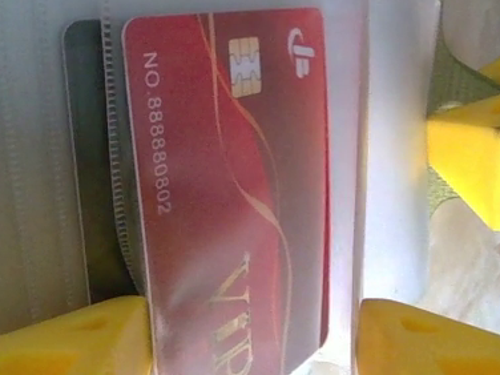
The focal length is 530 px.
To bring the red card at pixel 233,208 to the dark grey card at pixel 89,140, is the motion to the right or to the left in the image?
left
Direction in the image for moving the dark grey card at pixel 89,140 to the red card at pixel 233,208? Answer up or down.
down
